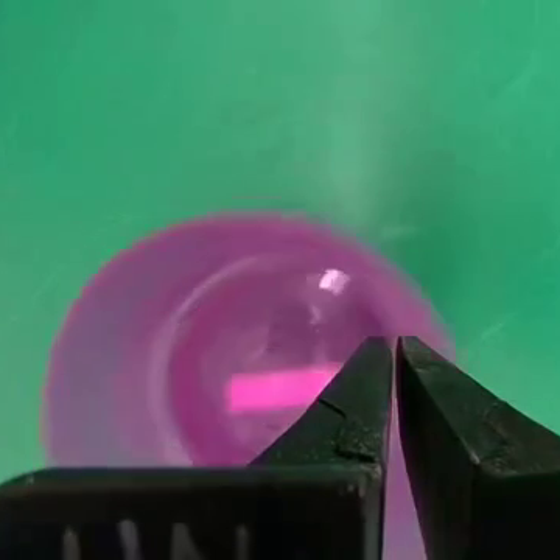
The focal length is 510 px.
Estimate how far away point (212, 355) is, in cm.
17.8
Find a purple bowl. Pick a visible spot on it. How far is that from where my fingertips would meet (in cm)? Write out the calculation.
Where the fingertips would meet: at (402, 367), depth ~ 10.9 cm
Purple bowl: at (220, 319), depth ~ 17.8 cm
Ahead = object depth - fingertip depth = 17.8 - 10.9 = 6.9 cm
Right of the fingertips ~ -5.7 cm
Down from the fingertips ~ -0.5 cm
Straight-line distance = sqrt(ahead**2 + right**2 + down**2) = sqrt(6.9**2 + (-5.7)**2 + (-0.5)**2) = 9.0 cm
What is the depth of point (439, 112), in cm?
17.2
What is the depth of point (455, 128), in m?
0.172
